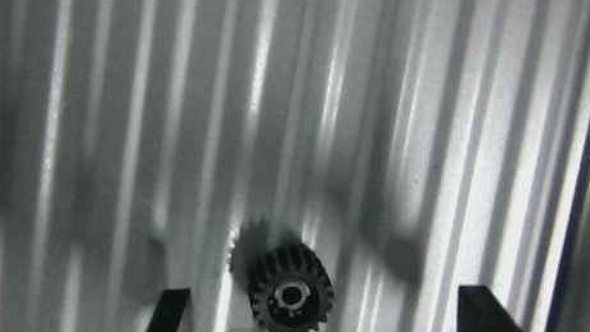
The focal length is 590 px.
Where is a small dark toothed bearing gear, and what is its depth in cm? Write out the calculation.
Position in the image: (289, 285)
Opposite edges: (268, 251), (308, 331)
Size in pixels = sqrt((308 - 268)^2 + (331 - 251)^2) = 89 px
Real size ≈ 2.2 cm
Depth = focal length * real size / size in pixels = 590 * 2.2 / 89 = 14.6 cm
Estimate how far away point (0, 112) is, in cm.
15.0
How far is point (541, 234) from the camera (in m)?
0.167
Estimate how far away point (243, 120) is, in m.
0.155
